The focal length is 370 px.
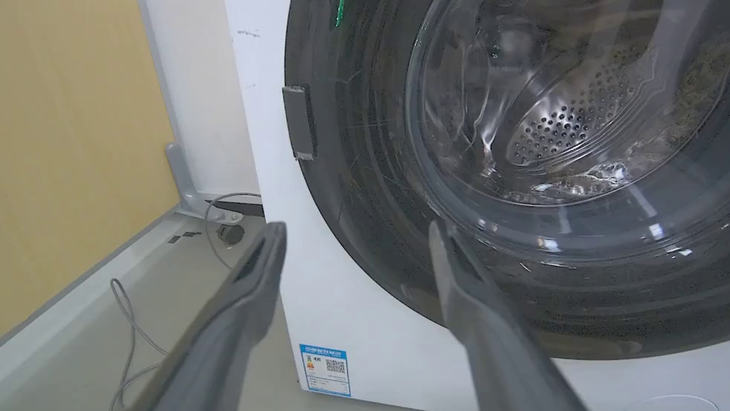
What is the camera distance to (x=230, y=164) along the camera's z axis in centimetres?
103.6

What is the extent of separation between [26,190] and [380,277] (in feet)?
2.350

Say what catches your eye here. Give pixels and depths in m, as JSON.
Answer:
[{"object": "washing machine door", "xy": [561, 138], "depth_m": 0.346}, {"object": "yellow wall", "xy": [4, 138], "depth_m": 0.610}]

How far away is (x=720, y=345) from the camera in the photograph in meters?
0.365

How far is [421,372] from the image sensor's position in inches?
19.00

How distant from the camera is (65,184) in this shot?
72.3cm

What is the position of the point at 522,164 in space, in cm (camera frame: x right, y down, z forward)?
(15.8, -4.0, 36.3)

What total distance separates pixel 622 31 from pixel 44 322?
1046 mm

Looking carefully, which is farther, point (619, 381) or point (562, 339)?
point (619, 381)

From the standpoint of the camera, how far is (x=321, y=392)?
56.6cm

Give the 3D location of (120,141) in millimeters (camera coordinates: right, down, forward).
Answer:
(-569, -149, 832)

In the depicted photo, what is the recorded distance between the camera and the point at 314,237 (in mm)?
404

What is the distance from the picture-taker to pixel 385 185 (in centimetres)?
34.4

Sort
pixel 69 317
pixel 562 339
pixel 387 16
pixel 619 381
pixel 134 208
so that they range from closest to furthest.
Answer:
pixel 387 16 < pixel 562 339 < pixel 619 381 < pixel 69 317 < pixel 134 208

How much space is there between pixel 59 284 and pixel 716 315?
1046 mm

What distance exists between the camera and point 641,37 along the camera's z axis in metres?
0.293

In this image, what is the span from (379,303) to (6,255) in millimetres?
700

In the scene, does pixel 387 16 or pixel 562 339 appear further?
pixel 562 339
